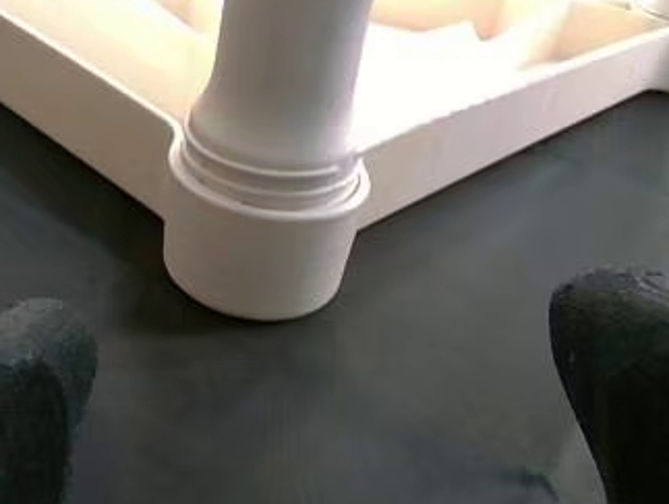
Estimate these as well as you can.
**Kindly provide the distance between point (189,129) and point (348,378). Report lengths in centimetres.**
8 centimetres

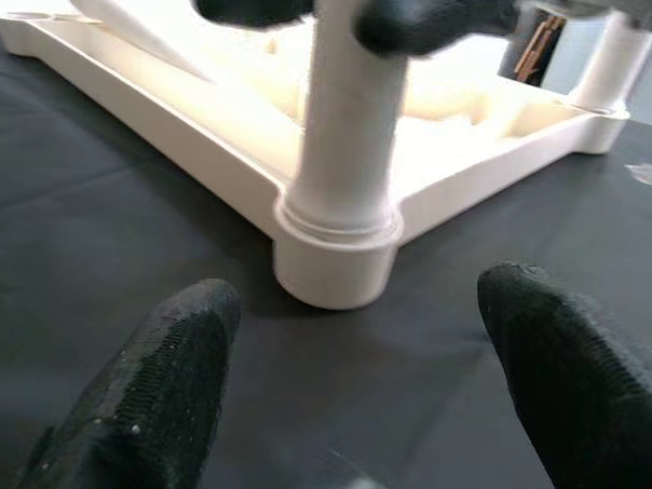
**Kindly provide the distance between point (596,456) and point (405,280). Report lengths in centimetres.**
16 centimetres

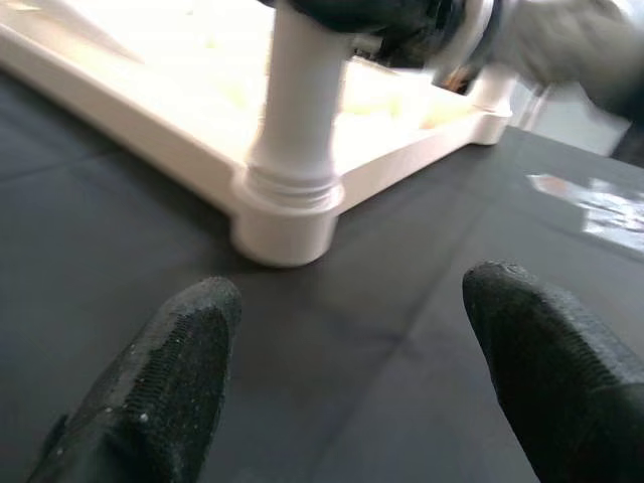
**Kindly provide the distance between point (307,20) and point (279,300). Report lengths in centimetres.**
13 centimetres

